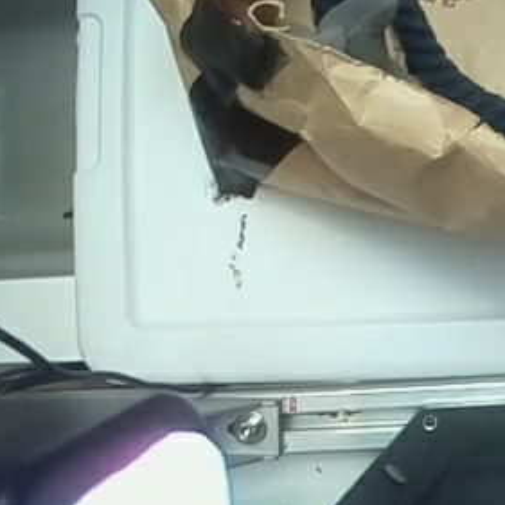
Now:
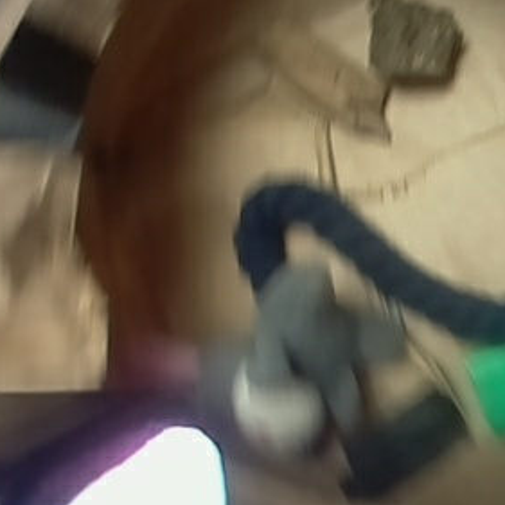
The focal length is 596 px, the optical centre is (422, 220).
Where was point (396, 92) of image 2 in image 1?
out of view
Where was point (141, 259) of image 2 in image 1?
out of view
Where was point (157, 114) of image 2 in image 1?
out of view
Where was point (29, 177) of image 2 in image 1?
out of view
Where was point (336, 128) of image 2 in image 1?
out of view
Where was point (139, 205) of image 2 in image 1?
out of view
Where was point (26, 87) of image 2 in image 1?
out of view
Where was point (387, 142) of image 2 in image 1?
out of view
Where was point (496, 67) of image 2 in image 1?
out of view
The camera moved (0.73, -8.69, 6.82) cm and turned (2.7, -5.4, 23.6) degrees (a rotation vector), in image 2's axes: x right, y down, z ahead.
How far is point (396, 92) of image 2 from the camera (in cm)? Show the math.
Same point in image 1: out of view, so can't triangulate
Depth by eye ≈ 24.1 cm
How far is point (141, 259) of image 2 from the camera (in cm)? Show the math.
Same point in image 1: out of view, so can't triangulate
Depth by eye ≈ 24.0 cm
